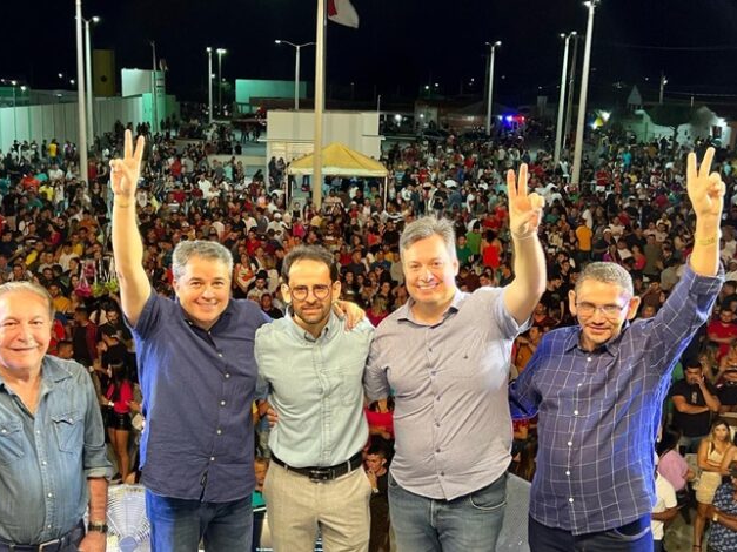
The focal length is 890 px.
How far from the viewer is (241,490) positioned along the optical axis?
3335mm

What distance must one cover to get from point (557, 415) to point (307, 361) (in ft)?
3.05

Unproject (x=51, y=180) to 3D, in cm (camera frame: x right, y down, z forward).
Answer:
(-781, -236, 2161)

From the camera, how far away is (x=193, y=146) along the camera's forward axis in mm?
34965

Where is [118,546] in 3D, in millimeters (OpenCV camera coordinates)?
(-1394, 1510, 4903)

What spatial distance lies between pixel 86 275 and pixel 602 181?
1708cm

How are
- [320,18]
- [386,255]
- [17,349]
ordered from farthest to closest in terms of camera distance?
[320,18]
[386,255]
[17,349]

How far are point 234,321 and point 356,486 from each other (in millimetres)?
783

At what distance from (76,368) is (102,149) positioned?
33.9 metres

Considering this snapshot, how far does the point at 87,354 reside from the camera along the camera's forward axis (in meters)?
8.61

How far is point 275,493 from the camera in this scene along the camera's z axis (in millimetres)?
3380

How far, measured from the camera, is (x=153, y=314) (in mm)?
3310

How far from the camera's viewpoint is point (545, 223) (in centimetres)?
1604

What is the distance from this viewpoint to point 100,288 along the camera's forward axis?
10828mm

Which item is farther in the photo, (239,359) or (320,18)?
(320,18)

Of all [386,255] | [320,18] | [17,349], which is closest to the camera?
[17,349]

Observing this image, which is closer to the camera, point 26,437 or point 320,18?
point 26,437

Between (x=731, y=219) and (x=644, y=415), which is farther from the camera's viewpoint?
(x=731, y=219)

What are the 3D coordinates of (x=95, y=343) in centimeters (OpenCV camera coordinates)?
(-269, 67, 868)

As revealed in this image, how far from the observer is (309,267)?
3.27m

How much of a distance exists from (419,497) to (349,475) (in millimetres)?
275

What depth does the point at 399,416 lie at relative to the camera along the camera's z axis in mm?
3301

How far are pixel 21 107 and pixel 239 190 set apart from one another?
51.6 ft
